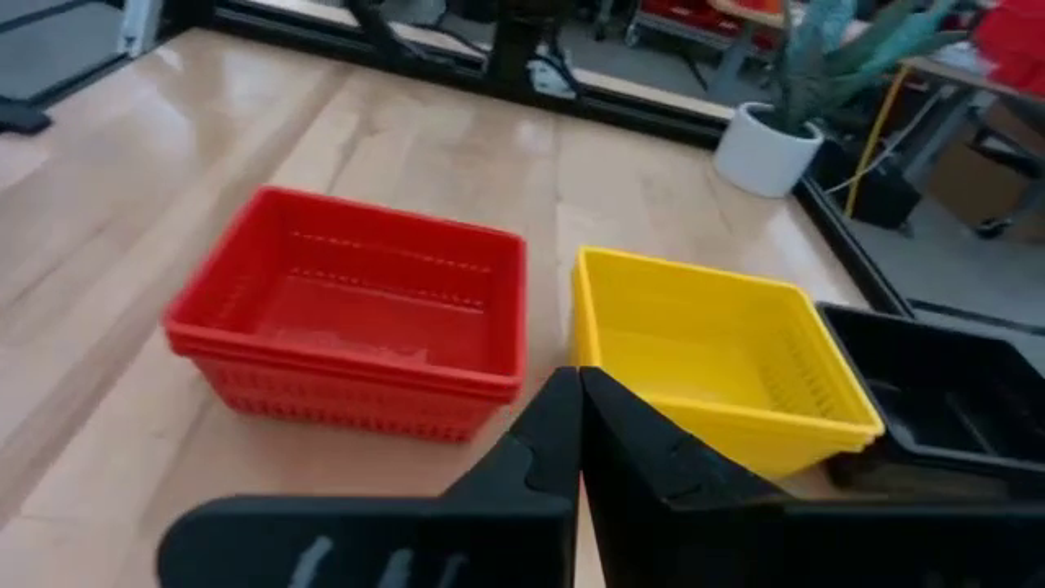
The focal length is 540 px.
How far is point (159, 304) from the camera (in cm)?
30.0
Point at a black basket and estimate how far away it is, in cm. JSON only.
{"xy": [952, 384], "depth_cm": 37.4}
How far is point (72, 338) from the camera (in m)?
0.271
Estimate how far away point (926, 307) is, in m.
2.074
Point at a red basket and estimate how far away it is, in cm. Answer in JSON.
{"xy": [346, 319], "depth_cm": 31.3}
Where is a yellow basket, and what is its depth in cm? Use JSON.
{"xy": [709, 337], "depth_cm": 34.8}
